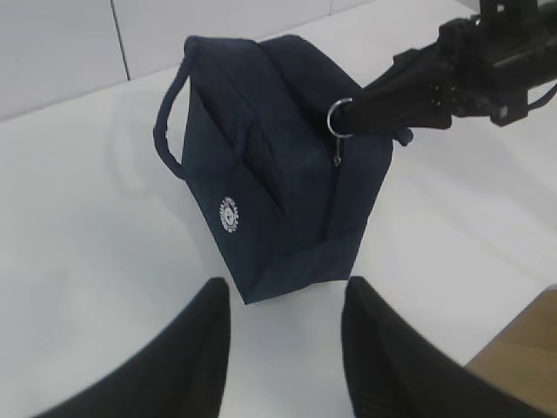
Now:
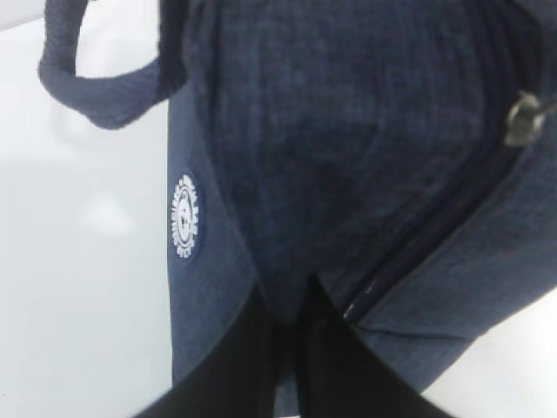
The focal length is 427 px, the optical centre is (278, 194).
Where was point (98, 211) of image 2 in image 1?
[153, 204]
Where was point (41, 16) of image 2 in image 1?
[92, 95]
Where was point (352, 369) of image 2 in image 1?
on the gripper
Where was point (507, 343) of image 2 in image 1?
[367, 254]
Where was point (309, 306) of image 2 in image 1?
on the gripper
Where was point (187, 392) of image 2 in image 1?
on the gripper
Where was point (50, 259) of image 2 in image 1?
[131, 229]
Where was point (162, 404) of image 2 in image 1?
on the gripper
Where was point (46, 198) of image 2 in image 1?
[121, 199]
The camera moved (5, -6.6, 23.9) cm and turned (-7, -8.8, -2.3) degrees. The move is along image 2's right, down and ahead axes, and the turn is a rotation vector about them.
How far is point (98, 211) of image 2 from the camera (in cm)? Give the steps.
In image 1: (153, 204)
Lens distortion: small
With the camera's turn undone = (153, 204) rotated by (7, 8.8, 2.3) degrees = (222, 149)
Disparity in x = 222 - 98 = 124 px
Pixels from centre = 222 - 278 = -56 px
Depth = (focal length * move right - pixels from centre * move ahead) / disparity = (427 * 5 - (-56) * 23.9) / 124 = (2135 - (-1338.4)) / 124 = 3473.4 / 124 = 28.0 cm
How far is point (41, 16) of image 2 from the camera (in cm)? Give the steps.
In image 1: (92, 95)
Lens distortion: small
With the camera's turn undone = (92, 95) rotated by (7, 8.8, 2.3) degrees = (165, 39)
Disparity in x = 165 - 41 = 124 px
Pixels from centre = 165 - 278 = -113 px
Depth = (focal length * move right - pixels from centre * move ahead) / disparity = (427 * 5 - (-113) * 23.9) / 124 = (2135 - (-2700.7)) / 124 = 4835.7 / 124 = 39.0 cm
